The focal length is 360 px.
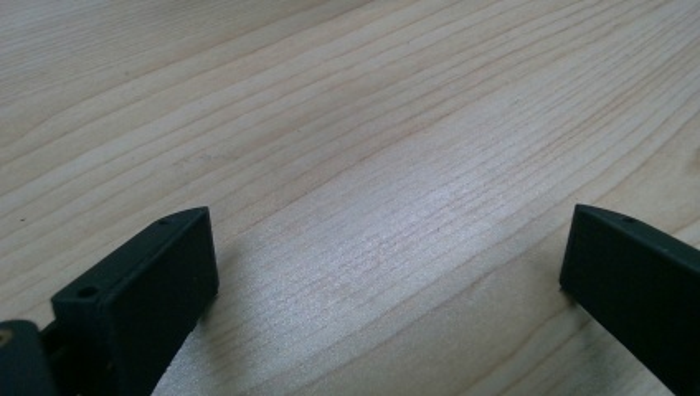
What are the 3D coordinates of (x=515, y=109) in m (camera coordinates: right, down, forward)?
(0.067, -0.036, 0.144)

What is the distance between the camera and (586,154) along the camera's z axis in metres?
0.134

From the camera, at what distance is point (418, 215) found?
122 mm

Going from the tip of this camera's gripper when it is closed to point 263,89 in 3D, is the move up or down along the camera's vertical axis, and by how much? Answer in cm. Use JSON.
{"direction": "up", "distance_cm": 5.3}

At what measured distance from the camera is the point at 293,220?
0.400 ft

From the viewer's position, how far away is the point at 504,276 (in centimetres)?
11.2

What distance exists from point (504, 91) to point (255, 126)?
0.103 meters

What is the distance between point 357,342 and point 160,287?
0.059 meters

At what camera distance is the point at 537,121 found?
0.463 ft

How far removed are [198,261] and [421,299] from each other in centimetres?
6.5

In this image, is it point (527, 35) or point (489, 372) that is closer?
point (489, 372)

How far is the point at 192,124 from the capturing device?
0.465 ft

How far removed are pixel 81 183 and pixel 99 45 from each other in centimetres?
7.6

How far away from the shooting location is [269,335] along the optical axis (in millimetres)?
105

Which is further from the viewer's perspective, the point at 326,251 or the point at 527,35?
the point at 527,35

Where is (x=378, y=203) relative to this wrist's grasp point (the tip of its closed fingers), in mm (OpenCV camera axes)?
(0, -6, 11)

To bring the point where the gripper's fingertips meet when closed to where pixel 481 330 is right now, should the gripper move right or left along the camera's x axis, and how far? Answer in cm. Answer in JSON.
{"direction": "right", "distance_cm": 2.9}

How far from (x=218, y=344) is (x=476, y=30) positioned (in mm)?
167

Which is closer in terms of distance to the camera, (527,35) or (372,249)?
(372,249)

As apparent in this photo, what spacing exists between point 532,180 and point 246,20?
5.68 inches

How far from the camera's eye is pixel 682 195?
0.125m

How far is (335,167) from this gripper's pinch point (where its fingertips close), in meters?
0.030

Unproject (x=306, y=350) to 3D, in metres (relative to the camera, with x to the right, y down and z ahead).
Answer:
(-0.013, 0.044, 0.103)

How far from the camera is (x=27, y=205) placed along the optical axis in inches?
4.99

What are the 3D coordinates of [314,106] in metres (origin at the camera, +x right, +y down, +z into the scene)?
(-0.015, -0.037, 0.145)
